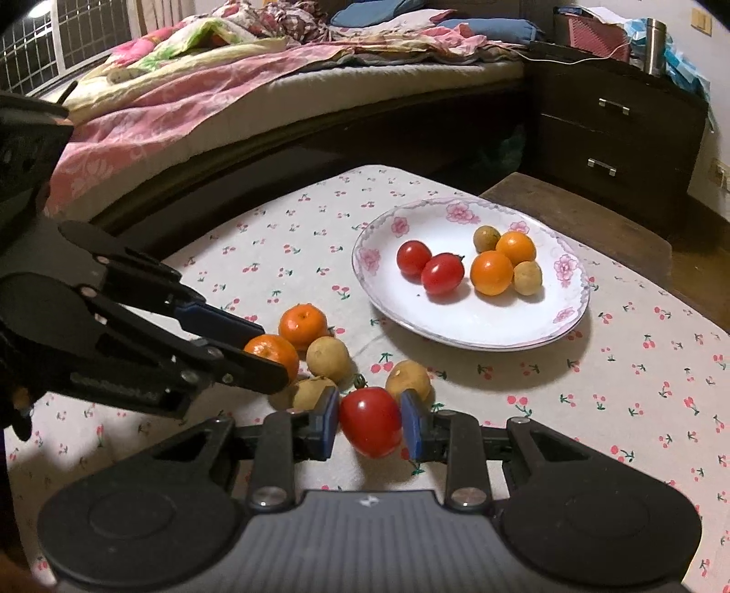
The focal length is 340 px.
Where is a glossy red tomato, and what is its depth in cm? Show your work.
Location: (442, 274)
Opposite edges: (421, 277), (464, 270)
Apparent size = sqrt((464 - 421)^2 + (277 - 270)^2) = 44 px
Actual size ≈ 3.3 cm
Distance from the camera = focal length * actual size / apparent size = 340 * 3.3 / 44 = 25.5 cm
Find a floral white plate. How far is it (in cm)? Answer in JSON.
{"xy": [467, 319], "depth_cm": 23.5}
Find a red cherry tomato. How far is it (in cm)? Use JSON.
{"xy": [368, 413], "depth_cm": 13.8}
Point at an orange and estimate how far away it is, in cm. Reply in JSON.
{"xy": [490, 274], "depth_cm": 23.3}
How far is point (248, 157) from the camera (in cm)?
36.1
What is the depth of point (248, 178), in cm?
36.4
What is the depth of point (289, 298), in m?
0.267
